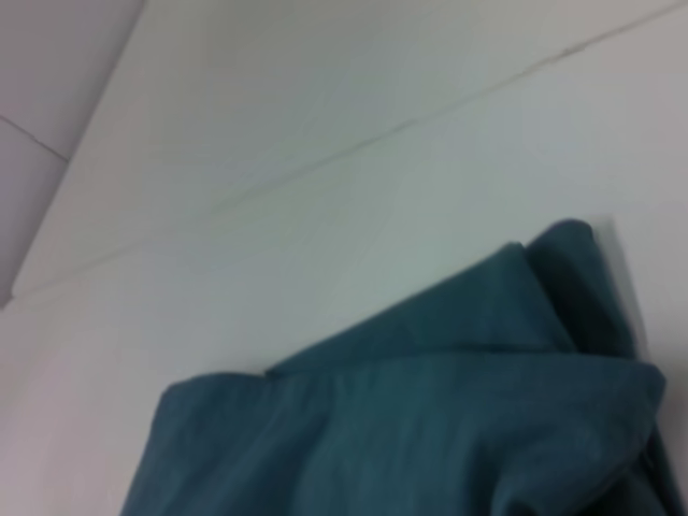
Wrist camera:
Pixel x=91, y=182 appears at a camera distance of 77.4 cm.
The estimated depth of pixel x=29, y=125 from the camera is 87.9 cm.
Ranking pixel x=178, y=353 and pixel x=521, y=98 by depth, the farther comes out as pixel x=178, y=353.
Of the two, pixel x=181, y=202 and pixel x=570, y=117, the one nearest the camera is pixel x=570, y=117.
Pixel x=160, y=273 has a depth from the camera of 52.5 cm.
